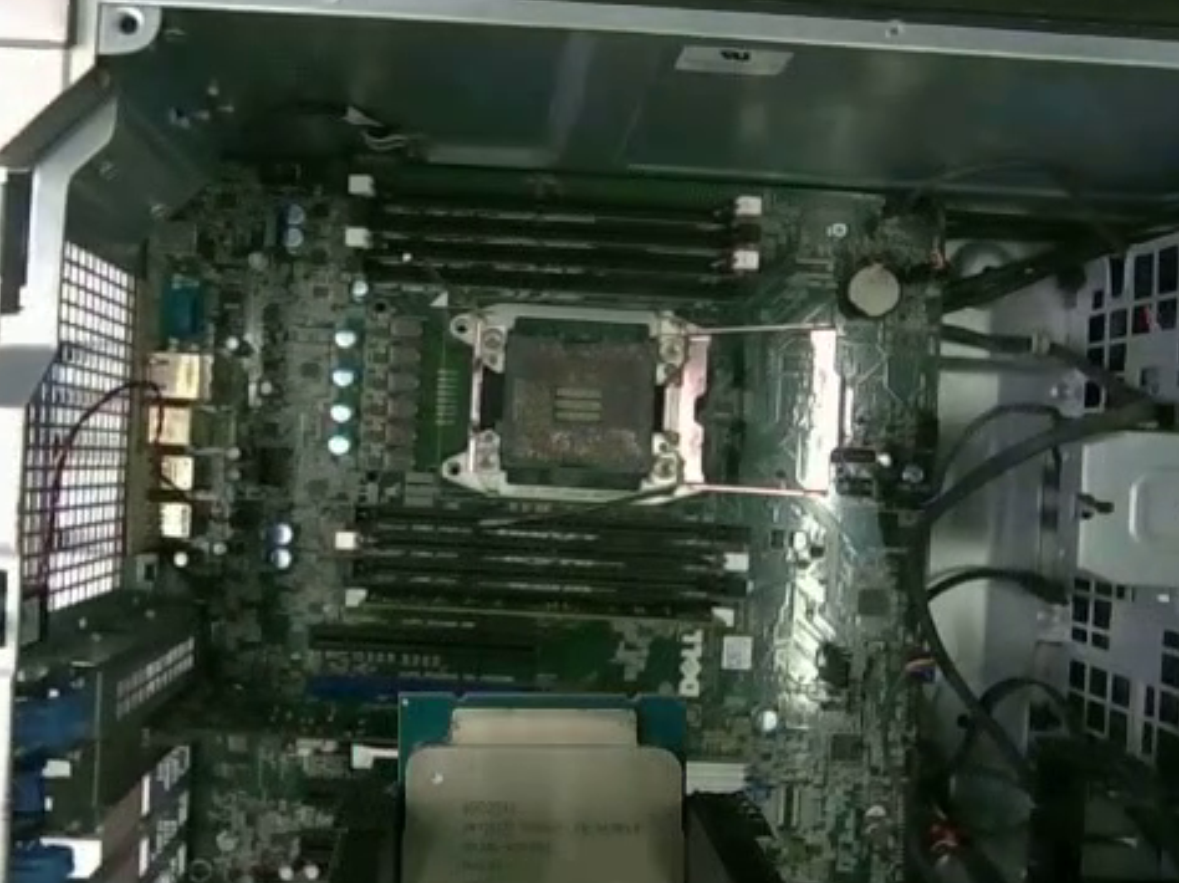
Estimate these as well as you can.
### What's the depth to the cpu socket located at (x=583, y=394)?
38.8 centimeters.

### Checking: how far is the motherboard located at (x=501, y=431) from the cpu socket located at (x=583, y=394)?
3.6 centimeters.

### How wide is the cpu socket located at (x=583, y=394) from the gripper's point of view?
8.7 centimeters.

